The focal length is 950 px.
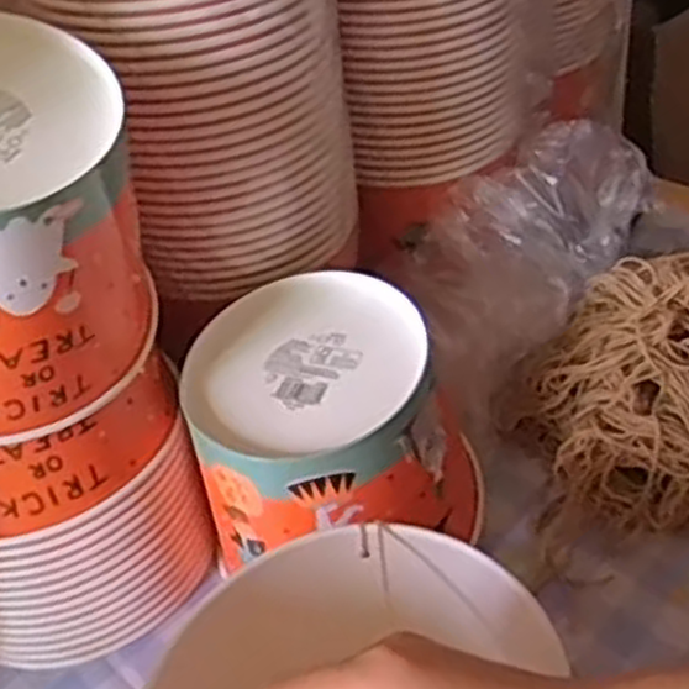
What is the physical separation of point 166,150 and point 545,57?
30.2 cm

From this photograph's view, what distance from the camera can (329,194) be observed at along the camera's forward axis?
0.564 metres

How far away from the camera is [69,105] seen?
406 millimetres

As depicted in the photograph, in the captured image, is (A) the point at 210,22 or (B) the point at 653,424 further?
(B) the point at 653,424

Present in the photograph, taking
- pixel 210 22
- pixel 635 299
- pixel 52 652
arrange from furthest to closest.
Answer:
1. pixel 635 299
2. pixel 52 652
3. pixel 210 22

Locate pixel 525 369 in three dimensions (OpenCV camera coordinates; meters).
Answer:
(0.120, 0.015, 0.625)

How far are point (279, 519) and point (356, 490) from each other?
1.64 inches

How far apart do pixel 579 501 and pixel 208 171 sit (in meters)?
0.295

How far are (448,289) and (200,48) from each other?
0.258 metres

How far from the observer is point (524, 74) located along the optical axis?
0.630m

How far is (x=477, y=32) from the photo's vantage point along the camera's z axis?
590 mm

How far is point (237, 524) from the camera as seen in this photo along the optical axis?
51.4 centimetres

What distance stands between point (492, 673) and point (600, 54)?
0.595 m

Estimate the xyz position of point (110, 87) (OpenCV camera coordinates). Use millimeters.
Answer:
(-102, -114, 411)

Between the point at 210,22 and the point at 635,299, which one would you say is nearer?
the point at 210,22

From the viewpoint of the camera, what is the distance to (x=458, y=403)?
2.016ft

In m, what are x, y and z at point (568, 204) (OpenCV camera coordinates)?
(0.146, -0.092, 0.601)

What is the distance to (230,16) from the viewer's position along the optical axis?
0.456 meters

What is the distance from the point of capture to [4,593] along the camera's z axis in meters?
0.518

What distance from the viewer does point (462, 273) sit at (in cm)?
64.9

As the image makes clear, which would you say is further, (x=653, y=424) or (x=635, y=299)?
(x=635, y=299)

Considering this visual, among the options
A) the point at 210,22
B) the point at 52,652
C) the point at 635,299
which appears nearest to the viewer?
the point at 210,22

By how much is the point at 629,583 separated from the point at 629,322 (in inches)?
6.05
